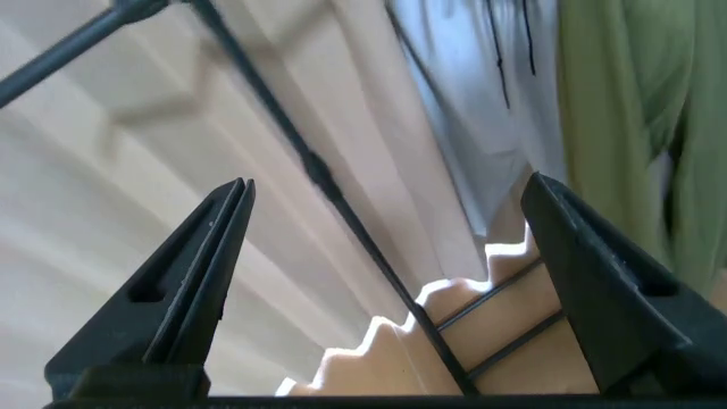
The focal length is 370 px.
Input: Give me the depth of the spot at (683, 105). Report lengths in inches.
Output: The camera is 20.9in from the spot at (683, 105).
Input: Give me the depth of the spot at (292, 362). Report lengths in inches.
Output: The camera is 44.8in from the spot at (292, 362).
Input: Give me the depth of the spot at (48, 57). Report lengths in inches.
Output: The camera is 14.9in from the spot at (48, 57).
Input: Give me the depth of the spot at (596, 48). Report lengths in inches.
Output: The camera is 20.6in from the spot at (596, 48).
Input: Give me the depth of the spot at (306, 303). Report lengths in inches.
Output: The camera is 39.3in from the spot at (306, 303).
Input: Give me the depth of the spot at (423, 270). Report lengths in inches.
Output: The camera is 47.5in from the spot at (423, 270).
